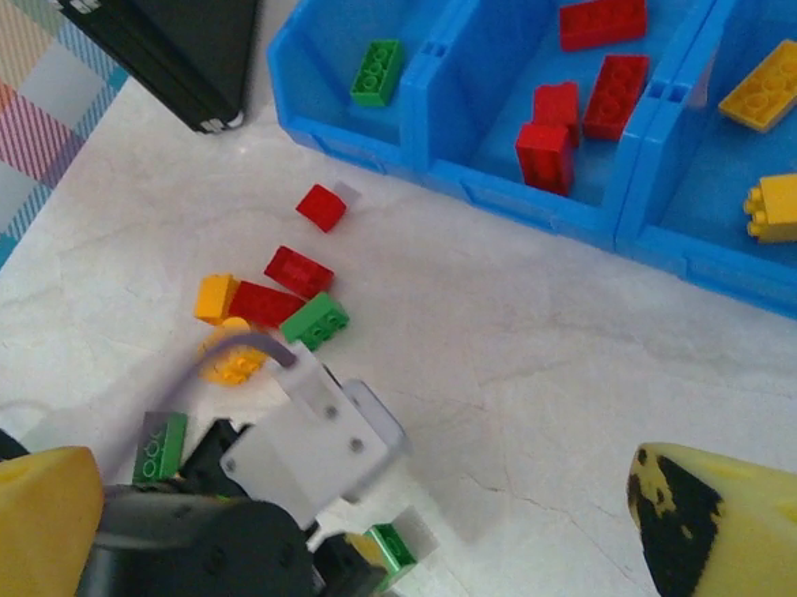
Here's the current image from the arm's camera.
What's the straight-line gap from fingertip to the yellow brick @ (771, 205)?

approximately 34.8 centimetres

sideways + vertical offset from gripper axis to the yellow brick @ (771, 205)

25.0 centimetres right, 3.3 centimetres down

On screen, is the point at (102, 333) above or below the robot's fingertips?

above

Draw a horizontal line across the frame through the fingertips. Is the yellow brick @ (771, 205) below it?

no

